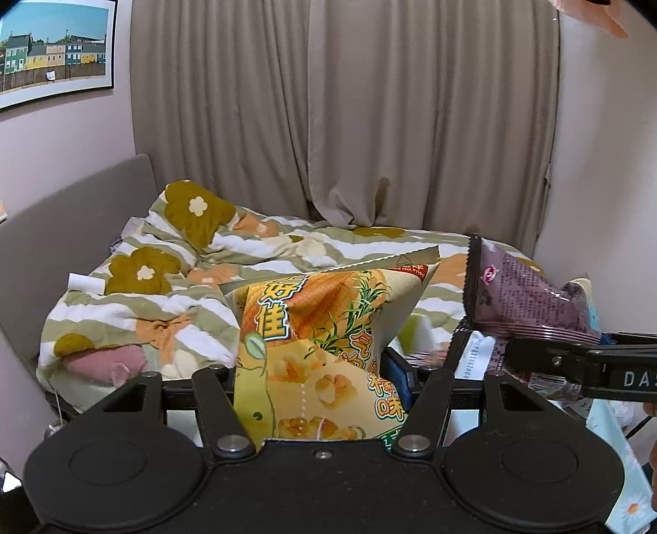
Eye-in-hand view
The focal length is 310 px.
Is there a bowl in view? no
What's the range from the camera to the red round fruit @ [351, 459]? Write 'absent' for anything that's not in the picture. absent
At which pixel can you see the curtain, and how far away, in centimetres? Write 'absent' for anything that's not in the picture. [349, 116], 116.4cm
